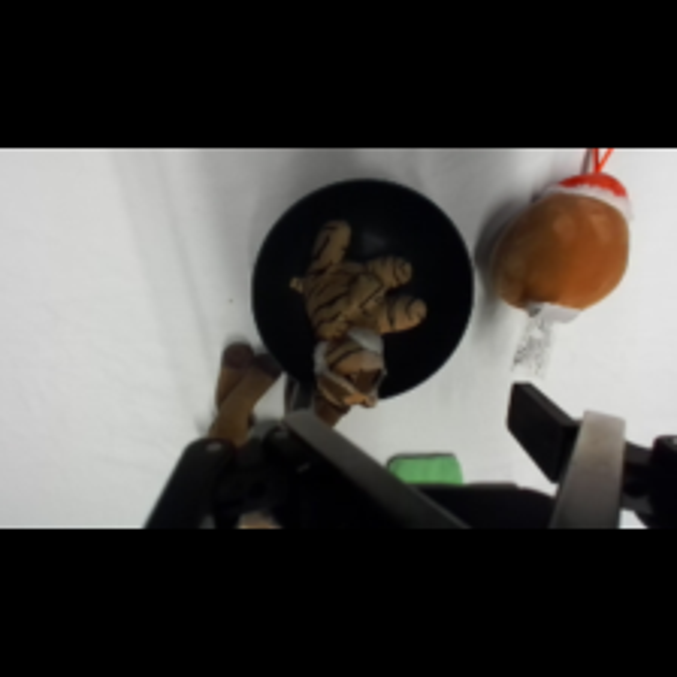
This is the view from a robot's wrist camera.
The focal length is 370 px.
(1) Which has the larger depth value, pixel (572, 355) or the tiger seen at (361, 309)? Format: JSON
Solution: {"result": "pixel (572, 355)"}
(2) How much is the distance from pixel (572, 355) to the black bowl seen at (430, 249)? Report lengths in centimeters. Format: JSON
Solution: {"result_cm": 20.3}
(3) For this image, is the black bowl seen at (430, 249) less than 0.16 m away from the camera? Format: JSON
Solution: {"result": false}
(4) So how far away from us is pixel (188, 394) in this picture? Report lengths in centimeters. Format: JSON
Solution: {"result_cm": 36.3}
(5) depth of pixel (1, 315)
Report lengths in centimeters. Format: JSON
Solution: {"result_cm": 32.8}
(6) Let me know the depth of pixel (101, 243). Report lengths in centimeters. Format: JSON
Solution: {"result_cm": 31.6}
